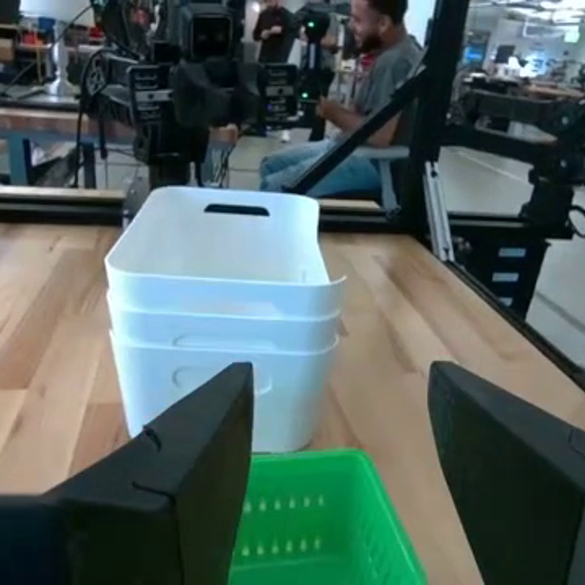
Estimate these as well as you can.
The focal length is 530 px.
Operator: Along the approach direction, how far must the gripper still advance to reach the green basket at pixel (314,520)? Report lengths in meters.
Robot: 0.105 m
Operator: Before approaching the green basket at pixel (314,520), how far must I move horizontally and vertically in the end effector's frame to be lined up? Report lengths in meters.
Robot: 0.004 m to the left, 0.133 m down
